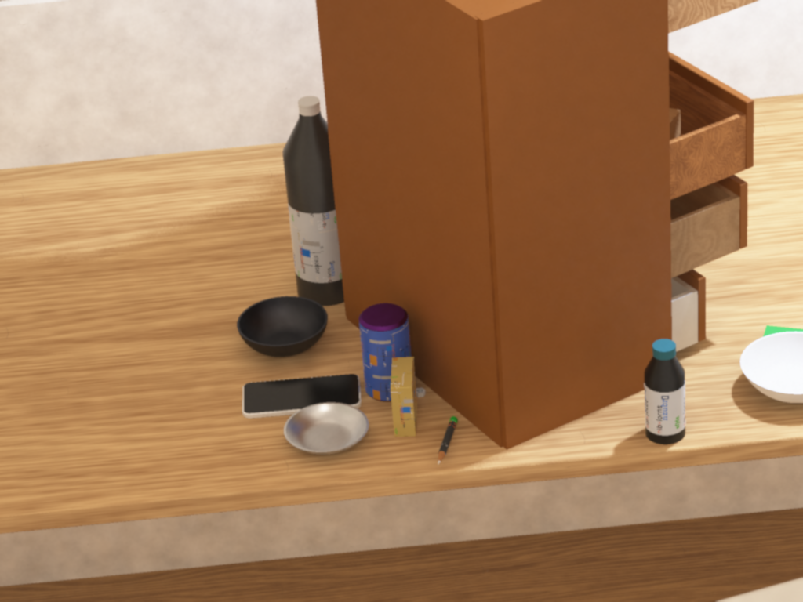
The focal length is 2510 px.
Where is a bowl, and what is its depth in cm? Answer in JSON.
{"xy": [326, 428], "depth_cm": 335.0}
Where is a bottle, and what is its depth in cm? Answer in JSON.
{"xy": [313, 207], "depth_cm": 352.4}
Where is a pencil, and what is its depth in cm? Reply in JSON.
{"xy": [447, 438], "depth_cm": 330.1}
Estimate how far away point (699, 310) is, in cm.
340.9
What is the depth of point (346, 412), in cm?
336.0
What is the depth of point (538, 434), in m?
3.31
